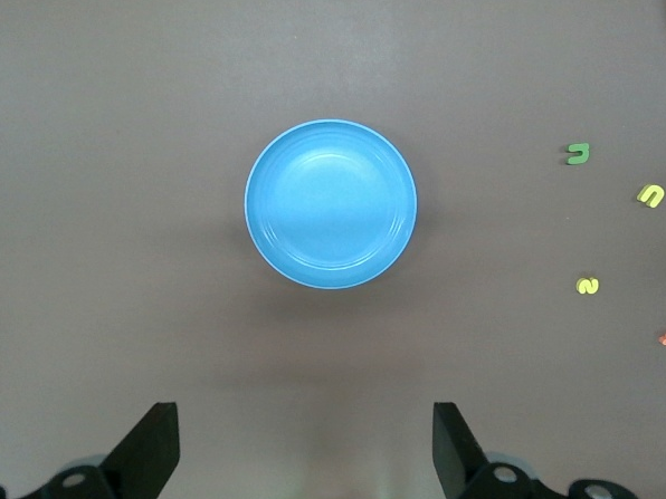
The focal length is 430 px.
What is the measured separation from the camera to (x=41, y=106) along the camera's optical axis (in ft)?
1.60

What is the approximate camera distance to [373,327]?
56.2cm

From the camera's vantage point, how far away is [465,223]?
1.731 ft

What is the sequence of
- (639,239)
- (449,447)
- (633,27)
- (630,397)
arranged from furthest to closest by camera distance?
1. (630,397)
2. (639,239)
3. (633,27)
4. (449,447)

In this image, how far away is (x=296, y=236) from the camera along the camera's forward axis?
1.713 feet

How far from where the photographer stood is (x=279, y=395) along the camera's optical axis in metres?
0.59

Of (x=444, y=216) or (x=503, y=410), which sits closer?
(x=444, y=216)

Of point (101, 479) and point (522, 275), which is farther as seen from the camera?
point (522, 275)

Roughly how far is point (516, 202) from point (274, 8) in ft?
1.17

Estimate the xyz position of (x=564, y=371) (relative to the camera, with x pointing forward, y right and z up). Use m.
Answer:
(0.582, 0.315, -0.165)

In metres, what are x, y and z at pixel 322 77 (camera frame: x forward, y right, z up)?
(0.482, -0.012, 0.192)

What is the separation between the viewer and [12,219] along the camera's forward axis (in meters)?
0.52

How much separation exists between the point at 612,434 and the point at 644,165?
379mm

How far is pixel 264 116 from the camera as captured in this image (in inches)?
19.39

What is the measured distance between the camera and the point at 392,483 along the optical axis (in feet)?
2.06

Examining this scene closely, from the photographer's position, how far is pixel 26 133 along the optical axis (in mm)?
495

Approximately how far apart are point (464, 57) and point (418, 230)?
0.20 metres

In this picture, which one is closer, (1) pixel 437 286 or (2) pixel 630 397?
(1) pixel 437 286

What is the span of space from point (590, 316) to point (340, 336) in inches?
12.94

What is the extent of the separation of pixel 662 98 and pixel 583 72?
9.9 cm

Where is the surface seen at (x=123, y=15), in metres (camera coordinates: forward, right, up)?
(0.464, -0.226, 0.254)

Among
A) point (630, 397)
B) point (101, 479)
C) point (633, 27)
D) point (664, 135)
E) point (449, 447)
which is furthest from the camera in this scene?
point (630, 397)
